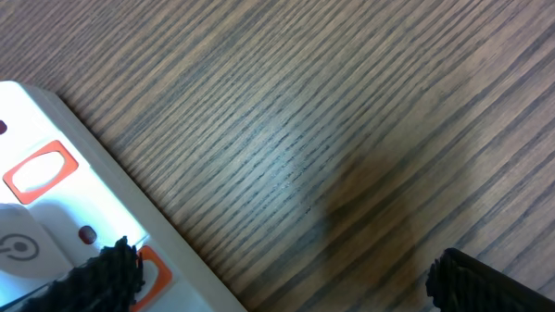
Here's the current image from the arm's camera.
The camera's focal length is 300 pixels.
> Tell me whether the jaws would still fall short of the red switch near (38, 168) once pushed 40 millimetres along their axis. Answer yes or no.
No.
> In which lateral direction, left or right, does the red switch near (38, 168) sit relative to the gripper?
Left.
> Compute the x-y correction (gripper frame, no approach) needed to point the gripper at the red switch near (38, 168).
92 millimetres left and 21 millimetres up.
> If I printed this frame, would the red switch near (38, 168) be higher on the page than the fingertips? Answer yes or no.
Yes.
